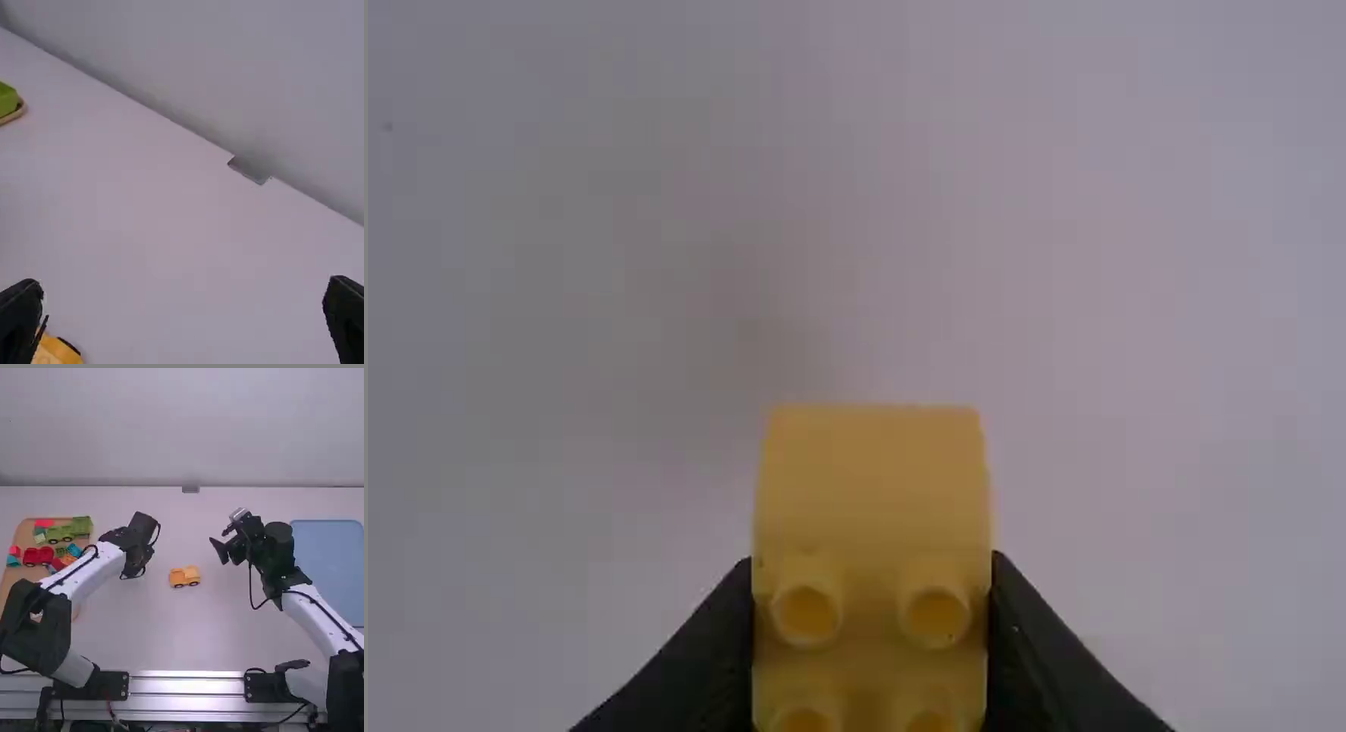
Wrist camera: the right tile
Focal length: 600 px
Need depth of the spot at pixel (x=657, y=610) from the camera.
Maybe 7.1 inches.

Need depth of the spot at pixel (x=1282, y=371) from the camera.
Maybe 8.5 inches.

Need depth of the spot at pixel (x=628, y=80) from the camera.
Maybe 6.2 inches.

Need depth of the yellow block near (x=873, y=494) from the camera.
Maybe 3.2 inches.

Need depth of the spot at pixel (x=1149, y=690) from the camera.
Maybe 8.8 inches.

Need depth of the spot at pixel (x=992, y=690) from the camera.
Maybe 3.2 inches.

